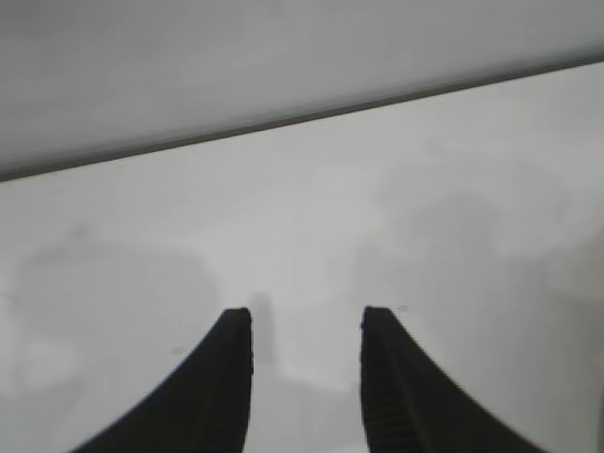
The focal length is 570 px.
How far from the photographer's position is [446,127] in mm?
301

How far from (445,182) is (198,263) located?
131 millimetres

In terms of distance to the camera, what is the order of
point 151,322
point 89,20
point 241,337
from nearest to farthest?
point 241,337 < point 89,20 < point 151,322

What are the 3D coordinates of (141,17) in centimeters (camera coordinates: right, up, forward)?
(-5.8, 7.6, 20.6)

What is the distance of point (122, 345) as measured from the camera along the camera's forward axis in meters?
0.25

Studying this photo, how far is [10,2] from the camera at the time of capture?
18.3 centimetres

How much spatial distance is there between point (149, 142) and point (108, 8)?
9.1 centimetres

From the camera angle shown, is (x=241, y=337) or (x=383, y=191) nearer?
(x=241, y=337)

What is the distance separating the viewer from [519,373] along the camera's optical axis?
27.5cm

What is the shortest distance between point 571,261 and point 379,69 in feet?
0.46

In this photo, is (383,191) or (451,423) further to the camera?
(383,191)

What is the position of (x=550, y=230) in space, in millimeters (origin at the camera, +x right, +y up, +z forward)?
(130, -2, 297)

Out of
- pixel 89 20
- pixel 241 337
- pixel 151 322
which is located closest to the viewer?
pixel 241 337

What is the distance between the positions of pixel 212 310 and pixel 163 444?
18.7 centimetres

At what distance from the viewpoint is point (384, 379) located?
0.330ft

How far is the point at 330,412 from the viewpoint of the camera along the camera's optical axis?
25.5 centimetres

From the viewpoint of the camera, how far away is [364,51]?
10.71 inches

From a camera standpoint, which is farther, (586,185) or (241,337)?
(586,185)

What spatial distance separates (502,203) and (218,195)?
0.15 meters

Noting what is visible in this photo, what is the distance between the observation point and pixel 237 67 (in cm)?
25.3

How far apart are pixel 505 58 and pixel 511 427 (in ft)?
0.63

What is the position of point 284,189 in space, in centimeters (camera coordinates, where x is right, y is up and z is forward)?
(-0.8, 1.8, 27.7)

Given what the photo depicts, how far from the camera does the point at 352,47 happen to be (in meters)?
0.27
